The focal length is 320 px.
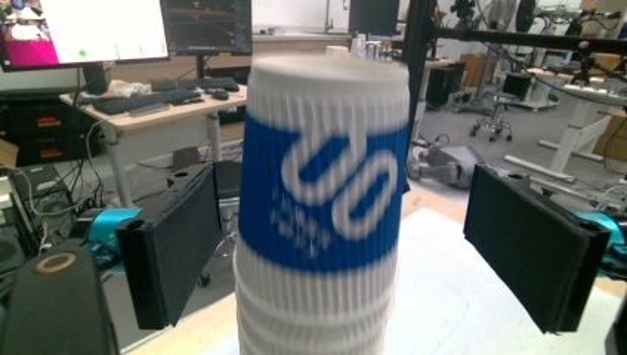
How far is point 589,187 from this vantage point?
228.5 cm

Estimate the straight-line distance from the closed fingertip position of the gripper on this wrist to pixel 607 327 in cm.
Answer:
59.9

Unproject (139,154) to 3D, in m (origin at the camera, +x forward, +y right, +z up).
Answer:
(1.674, -0.912, 0.117)

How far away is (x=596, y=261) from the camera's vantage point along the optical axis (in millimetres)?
62

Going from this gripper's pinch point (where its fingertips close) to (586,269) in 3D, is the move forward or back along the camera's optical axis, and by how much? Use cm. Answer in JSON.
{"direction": "back", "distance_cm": 4.9}

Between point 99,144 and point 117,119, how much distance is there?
64.97 inches

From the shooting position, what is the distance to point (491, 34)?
44.60 inches

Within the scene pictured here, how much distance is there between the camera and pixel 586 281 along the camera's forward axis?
0.064 meters

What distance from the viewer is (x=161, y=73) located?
194.0 centimetres

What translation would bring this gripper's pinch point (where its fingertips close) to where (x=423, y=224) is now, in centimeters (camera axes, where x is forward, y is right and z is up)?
(57.5, 22.6, -9.9)

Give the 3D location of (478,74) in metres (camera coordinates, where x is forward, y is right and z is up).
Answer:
(4.679, 2.414, 1.499)

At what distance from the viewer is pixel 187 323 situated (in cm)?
45.4

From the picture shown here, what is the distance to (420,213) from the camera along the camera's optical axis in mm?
727

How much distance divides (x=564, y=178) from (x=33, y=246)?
3.119 m

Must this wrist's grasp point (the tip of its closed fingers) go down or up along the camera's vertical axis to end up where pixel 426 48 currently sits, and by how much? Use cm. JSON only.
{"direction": "up", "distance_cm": 53.9}

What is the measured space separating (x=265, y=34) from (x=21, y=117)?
1.790 m

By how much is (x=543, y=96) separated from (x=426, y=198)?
15.505ft

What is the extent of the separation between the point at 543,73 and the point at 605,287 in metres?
2.220

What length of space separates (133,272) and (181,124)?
1.892 m

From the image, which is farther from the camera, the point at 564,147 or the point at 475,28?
the point at 564,147

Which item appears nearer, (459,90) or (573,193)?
(573,193)

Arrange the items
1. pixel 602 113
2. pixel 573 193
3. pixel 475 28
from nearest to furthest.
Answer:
pixel 475 28 → pixel 573 193 → pixel 602 113

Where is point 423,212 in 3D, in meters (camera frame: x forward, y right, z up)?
(0.731, 0.251, -0.081)

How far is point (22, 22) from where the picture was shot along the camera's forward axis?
3.779ft

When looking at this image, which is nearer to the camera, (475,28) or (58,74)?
(475,28)

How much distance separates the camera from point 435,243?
2.068 feet

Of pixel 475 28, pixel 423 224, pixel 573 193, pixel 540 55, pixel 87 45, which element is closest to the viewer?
pixel 423 224
